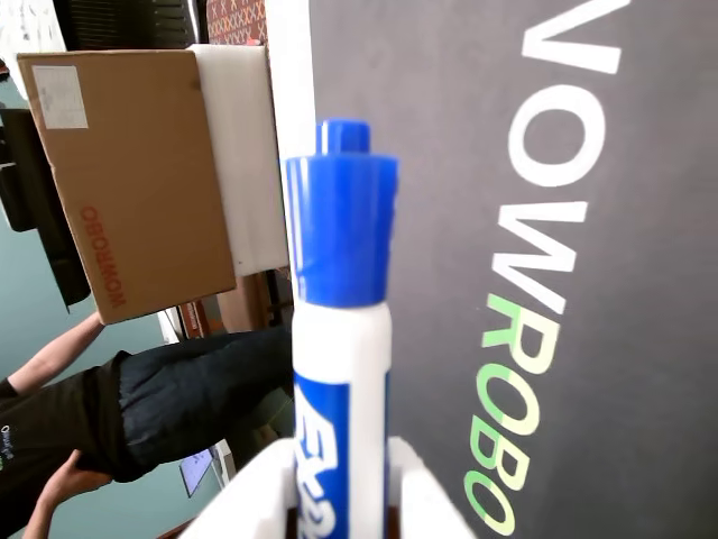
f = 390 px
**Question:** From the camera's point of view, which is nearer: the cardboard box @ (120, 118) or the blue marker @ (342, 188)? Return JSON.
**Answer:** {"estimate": "blue marker"}

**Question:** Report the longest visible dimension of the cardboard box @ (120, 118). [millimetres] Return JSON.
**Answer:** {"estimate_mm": 358}

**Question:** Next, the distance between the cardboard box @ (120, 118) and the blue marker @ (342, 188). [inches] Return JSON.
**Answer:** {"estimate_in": 22.0}

